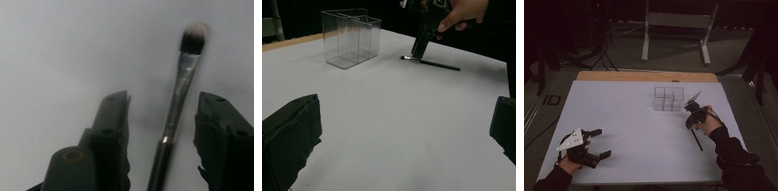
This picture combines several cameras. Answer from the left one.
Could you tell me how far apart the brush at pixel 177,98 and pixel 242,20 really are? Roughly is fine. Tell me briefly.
About 45 millimetres apart.

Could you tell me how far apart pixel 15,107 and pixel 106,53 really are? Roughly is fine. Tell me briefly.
About 52 millimetres apart.

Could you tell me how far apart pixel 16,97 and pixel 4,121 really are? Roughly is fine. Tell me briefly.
About 14 millimetres apart.

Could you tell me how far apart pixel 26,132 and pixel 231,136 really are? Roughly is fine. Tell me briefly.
About 99 millimetres apart.

